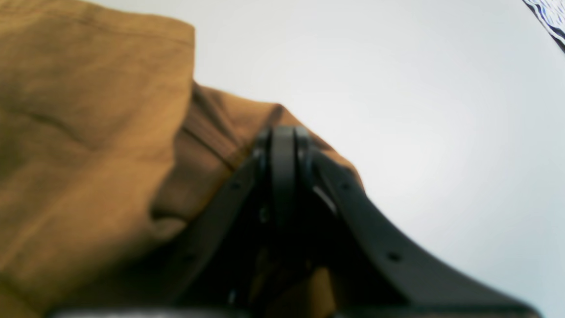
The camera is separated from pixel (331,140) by 0.143 metres.
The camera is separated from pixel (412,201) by 0.137 metres.
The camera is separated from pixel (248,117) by 0.128 metres.
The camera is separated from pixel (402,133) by 0.158 metres.
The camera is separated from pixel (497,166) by 0.167 metres.
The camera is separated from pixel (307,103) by 0.150 metres.
